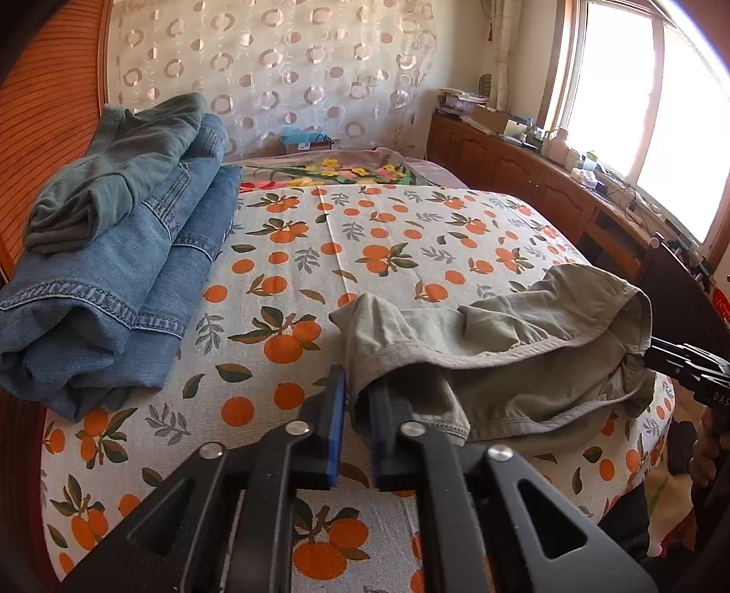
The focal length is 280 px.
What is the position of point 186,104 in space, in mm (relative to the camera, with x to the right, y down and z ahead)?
(-163, -192, 180)

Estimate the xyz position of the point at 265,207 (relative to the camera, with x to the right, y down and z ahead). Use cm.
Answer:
(-11.1, -11.9, 31.5)

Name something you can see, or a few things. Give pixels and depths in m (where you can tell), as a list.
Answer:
- orange-print bedspread [388, 237]: 0.292 m
- crumpled olive-grey cotton pants [511, 361]

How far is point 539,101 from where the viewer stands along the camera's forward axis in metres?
1.21

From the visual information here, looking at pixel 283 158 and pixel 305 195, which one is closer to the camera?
pixel 305 195

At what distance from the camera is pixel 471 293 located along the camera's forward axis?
0.25 meters

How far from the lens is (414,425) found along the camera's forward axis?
0.251 ft

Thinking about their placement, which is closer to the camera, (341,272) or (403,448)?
(403,448)

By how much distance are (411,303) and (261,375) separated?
130 mm

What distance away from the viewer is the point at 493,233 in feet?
1.10

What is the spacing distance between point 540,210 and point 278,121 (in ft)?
5.62

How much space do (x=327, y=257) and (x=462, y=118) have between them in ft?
6.40

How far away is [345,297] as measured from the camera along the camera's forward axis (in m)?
0.23

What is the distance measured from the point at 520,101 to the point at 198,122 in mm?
2132

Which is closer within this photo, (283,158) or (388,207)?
(388,207)

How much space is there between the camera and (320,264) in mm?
251

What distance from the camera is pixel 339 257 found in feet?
0.85

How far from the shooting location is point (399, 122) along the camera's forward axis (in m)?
1.76
